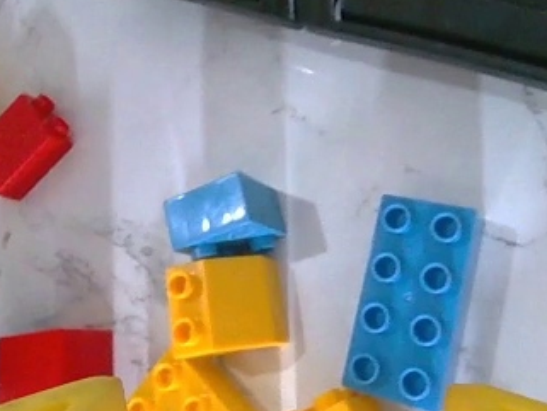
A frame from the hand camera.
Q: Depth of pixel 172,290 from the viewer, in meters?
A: About 0.23 meters.
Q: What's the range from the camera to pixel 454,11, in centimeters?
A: 20 centimeters or so.
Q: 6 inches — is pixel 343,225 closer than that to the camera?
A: Nope
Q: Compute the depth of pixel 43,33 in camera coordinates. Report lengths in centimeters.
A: I'd estimate 33 centimeters.
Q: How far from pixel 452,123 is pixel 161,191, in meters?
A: That's roughly 0.12 meters.
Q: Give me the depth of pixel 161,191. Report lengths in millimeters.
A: I'd estimate 282 millimeters.
